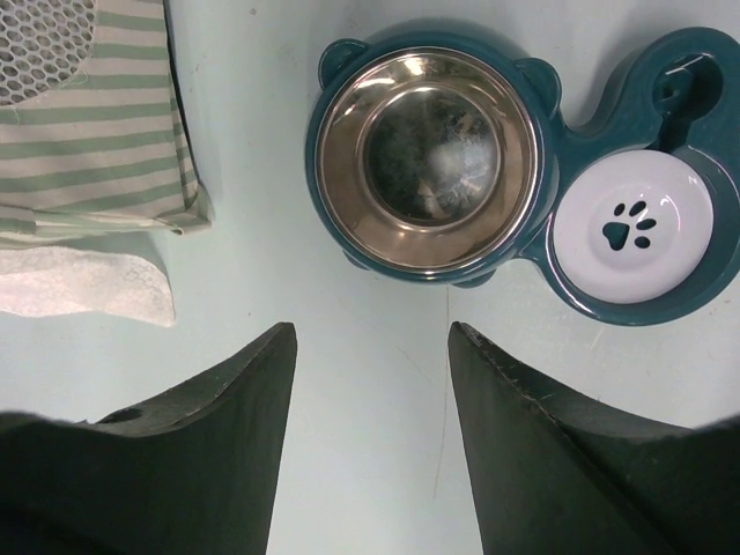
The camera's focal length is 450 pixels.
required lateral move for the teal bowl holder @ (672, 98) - right
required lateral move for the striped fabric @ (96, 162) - left
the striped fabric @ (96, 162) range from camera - 26 cm
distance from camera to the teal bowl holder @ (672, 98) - 24 cm
